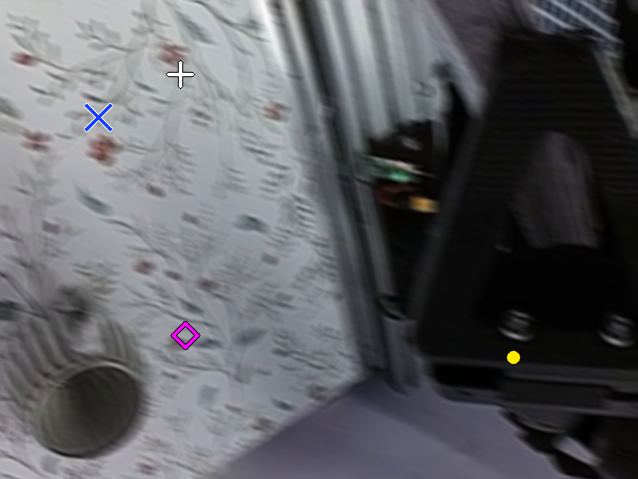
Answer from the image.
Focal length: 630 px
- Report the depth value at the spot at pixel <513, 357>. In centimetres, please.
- 12.6 cm or so.
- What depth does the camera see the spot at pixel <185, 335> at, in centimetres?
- The camera is 50.1 cm from the spot at pixel <185, 335>.
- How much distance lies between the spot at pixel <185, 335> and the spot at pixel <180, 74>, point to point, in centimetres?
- Best guess: 21.4 cm.
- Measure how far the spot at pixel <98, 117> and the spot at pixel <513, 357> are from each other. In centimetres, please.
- Estimated: 33.0 cm.
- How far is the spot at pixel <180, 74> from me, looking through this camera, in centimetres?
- About 40.1 cm from the camera.
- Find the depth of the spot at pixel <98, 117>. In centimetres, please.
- Maybe 38.3 cm.
